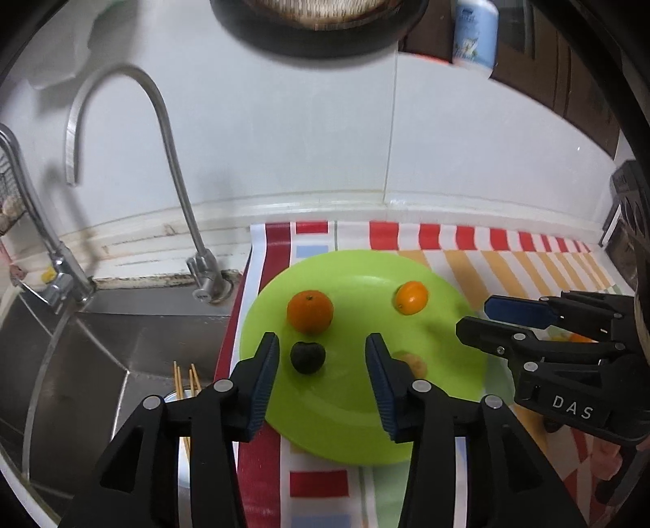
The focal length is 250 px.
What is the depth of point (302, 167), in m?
0.287
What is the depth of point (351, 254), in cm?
28.2
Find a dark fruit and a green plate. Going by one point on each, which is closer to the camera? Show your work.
Dark fruit: pixel (308, 356), depth: about 18.7 cm
Green plate: pixel (358, 427), depth: about 15.8 cm
Compare the depths: 15.8 < 18.7
Closer to the camera: green plate
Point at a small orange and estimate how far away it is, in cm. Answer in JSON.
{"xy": [411, 297], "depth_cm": 22.5}
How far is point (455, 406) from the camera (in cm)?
6.6
